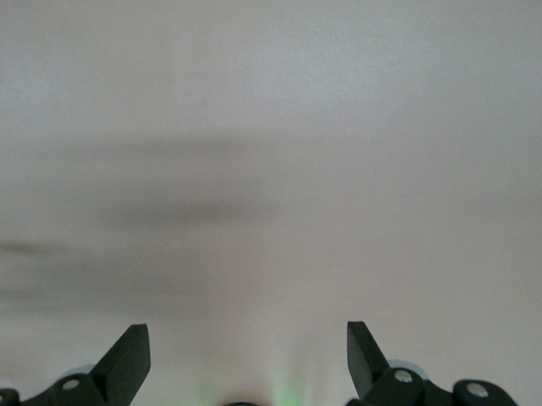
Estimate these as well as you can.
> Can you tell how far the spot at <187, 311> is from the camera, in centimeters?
61.3 cm
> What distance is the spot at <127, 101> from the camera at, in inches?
20.1 in
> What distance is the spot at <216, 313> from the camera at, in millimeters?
616 mm
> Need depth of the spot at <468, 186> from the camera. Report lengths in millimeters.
558 mm
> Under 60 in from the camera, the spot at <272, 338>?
yes
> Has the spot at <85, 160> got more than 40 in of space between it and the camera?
no
